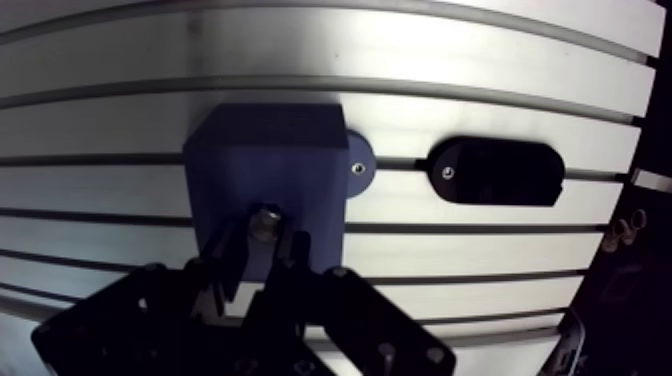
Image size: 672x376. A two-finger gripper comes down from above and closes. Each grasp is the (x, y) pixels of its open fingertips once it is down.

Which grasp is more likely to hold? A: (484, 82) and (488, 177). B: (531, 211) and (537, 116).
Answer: B

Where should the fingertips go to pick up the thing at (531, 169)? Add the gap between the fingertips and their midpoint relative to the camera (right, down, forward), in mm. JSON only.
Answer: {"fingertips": [[502, 213], [512, 119]], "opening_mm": 70, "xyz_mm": [117, -19, 235]}

